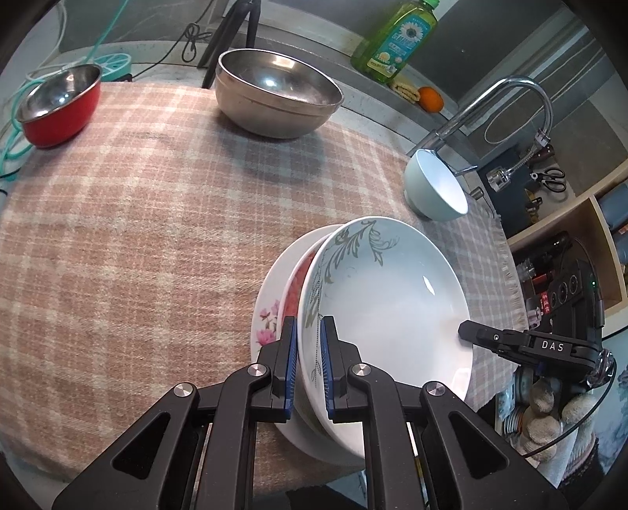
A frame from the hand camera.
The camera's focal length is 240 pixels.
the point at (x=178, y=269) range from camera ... 15.6 centimeters
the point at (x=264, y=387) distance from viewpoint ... 7.3 centimeters
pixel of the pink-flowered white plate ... (x=269, y=314)
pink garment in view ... false
